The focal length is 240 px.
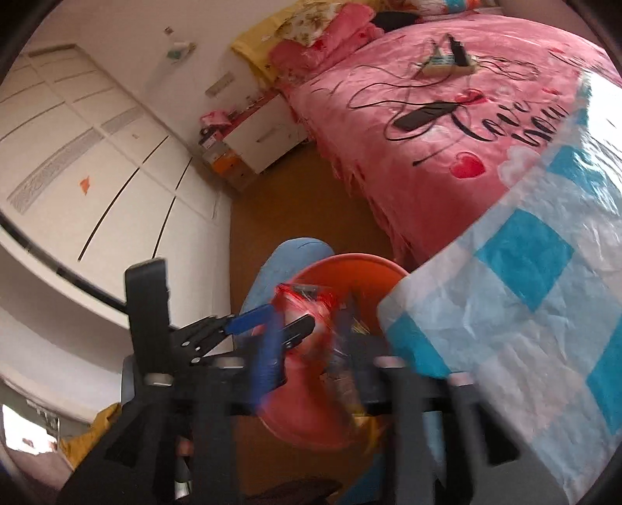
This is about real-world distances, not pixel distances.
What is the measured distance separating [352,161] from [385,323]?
1.629ft

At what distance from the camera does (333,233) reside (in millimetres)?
1057

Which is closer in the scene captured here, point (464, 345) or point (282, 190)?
point (464, 345)

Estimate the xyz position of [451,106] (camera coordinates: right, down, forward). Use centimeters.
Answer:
(27.8, -30.3, 34.8)

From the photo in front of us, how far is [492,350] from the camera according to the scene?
0.092 meters

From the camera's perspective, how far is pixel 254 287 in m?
0.379

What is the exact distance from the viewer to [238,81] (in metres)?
1.451

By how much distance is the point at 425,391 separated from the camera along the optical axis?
6.2 centimetres

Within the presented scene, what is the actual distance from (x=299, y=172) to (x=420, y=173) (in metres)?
1.290

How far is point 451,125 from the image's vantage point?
0.317 meters

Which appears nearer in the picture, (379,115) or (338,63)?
(379,115)

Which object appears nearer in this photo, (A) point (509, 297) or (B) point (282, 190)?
(A) point (509, 297)

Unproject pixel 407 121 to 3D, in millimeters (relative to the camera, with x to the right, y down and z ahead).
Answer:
(185, -264, 387)

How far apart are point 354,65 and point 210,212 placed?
1.279 meters

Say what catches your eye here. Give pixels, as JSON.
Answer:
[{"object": "blue-and-white checked plastic cloth", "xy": [524, 303]}]

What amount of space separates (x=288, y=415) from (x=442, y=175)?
0.348 m

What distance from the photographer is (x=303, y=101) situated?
3.015 ft

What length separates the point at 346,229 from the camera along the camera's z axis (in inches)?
40.25
